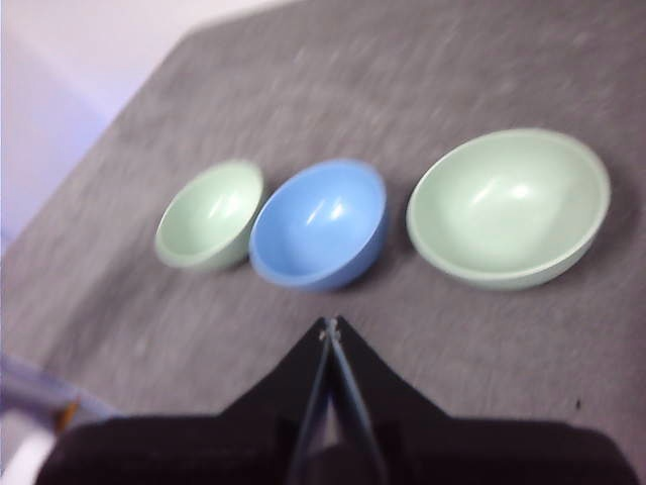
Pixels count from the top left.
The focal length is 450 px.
The distance from the camera to the blue bowl seen at (320, 225) comes out to 470 mm.
From the camera, the spot at pixel (129, 117) is more distant than the spot at pixel (45, 431) by 413 mm.
The spot at pixel (144, 266) is more remote from the camera than the spot at pixel (520, 224) by 212 mm.
The distance between the lens and the spot at pixel (129, 228) is 651 mm.
The spot at pixel (557, 407) appears at a camera distance of 289 mm.
The camera depth at the spot at pixel (631, 324) is 298 mm.
